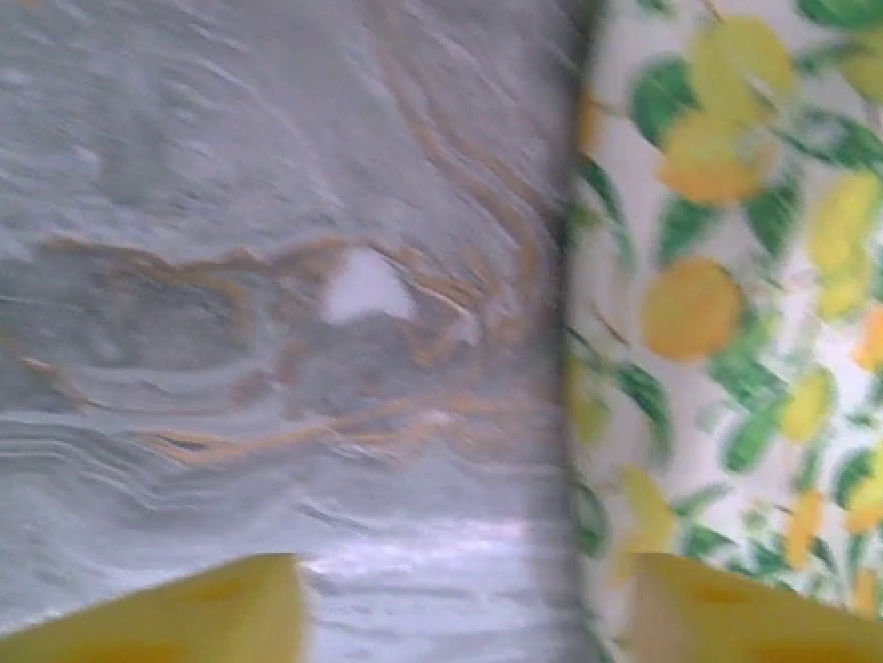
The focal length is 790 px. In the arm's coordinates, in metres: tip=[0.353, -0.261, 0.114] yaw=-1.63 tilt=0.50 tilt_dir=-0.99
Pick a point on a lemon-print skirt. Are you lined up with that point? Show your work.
Lemon-print skirt: pixel (825, 371)
Spot straight below the gripper: (298, 394)
Error right in the picture ~ 0.117 m
Error up in the picture ~ 0.003 m
Picture right, in the arm's axes = (cos(yaw), sin(yaw)) = (cos(-1.63), sin(-1.63)) = (-0.059, -0.998)
Picture up, in the arm's axes = (-sin(yaw), cos(yaw)) = (0.998, -0.059)
Move = error right * picture right + error up * picture up = 0.117 * (-0.059, -0.998) + 0.003 * (0.998, -0.059) = (-0.004, -0.117) m
New position = tip + move = (0.353, -0.261) + (-0.004, -0.117) = (0.349, -0.378) m
Length of the move = sqrt((-0.004)**2 + (-0.117)**2) = 0.117 m
Lined up (within 0.02 m)? 0.117 >= 0.02, so no
